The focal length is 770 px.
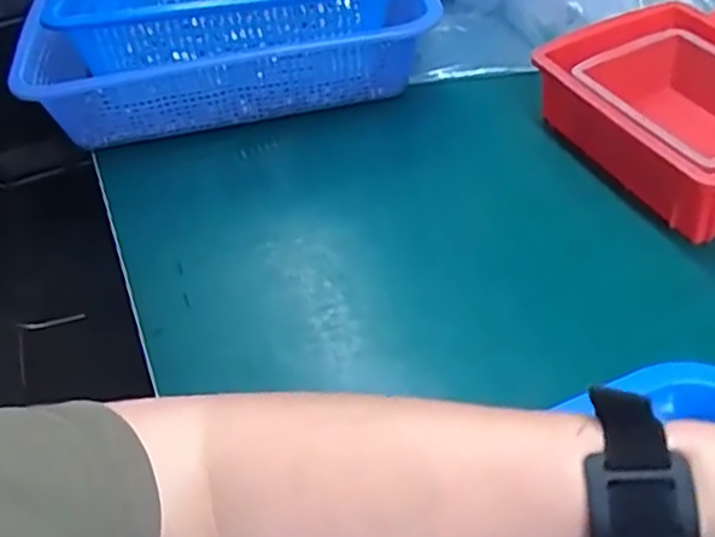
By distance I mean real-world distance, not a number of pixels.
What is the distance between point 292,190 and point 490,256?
0.565 ft

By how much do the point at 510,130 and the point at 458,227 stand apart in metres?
0.126

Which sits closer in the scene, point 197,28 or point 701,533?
point 701,533

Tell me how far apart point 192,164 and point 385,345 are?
0.275 meters

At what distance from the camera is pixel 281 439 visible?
30.1cm

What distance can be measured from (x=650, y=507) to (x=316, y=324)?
26.0cm

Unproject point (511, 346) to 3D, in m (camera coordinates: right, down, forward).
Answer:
(0.094, 0.048, 0.484)

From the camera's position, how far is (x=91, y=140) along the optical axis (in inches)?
25.71

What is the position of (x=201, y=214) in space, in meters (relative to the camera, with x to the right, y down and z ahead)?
(-0.123, -0.043, 0.603)

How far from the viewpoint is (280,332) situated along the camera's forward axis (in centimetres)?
49.1

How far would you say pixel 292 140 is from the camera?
669 millimetres

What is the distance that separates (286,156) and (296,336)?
0.715 feet

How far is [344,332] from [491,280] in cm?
10.8

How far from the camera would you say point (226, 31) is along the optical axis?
62.4 centimetres

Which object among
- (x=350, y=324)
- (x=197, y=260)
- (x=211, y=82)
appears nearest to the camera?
(x=350, y=324)

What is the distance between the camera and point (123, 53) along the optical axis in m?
0.651

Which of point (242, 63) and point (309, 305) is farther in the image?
point (242, 63)

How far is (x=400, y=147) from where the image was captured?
637 mm

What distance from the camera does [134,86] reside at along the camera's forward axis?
0.609 metres

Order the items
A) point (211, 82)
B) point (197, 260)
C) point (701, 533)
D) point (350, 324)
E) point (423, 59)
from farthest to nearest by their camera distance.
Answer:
point (423, 59), point (211, 82), point (197, 260), point (350, 324), point (701, 533)

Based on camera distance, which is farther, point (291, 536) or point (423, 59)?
point (423, 59)

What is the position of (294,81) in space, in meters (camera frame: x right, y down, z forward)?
(-0.054, -0.159, 0.647)

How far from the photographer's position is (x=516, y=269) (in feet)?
1.733
